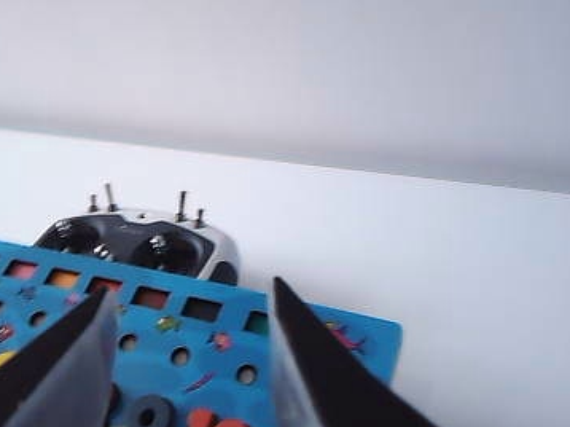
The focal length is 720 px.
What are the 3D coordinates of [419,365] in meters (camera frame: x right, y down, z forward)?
(0.088, 0.100, 0.492)

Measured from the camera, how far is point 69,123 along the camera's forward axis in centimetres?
82.1

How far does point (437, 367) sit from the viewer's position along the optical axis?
489 mm

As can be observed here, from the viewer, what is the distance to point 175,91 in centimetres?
73.6

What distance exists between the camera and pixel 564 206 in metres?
0.621

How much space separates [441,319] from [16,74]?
0.544 meters

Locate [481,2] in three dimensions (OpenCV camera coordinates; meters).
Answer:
(0.153, -0.165, 0.570)

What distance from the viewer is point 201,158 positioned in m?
0.767

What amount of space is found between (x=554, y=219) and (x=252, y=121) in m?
0.297

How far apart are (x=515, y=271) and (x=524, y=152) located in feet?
0.458

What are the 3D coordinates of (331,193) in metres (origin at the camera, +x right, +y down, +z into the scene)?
(0.044, -0.019, 0.681)

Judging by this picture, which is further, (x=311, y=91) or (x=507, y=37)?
(x=311, y=91)

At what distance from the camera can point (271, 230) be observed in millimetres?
642

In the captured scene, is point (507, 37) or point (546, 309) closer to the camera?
point (546, 309)

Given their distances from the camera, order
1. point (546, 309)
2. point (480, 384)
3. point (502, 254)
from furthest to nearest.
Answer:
point (502, 254) > point (546, 309) > point (480, 384)

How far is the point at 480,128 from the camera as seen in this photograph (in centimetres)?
65.2

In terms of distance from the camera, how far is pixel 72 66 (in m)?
0.758

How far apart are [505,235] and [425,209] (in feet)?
0.234

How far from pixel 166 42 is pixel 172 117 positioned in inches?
3.65

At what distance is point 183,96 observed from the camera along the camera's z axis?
73.7 cm

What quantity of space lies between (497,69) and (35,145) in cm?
51.7

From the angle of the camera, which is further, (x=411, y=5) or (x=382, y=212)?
(x=382, y=212)

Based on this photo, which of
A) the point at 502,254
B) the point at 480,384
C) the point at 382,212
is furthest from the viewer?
the point at 382,212
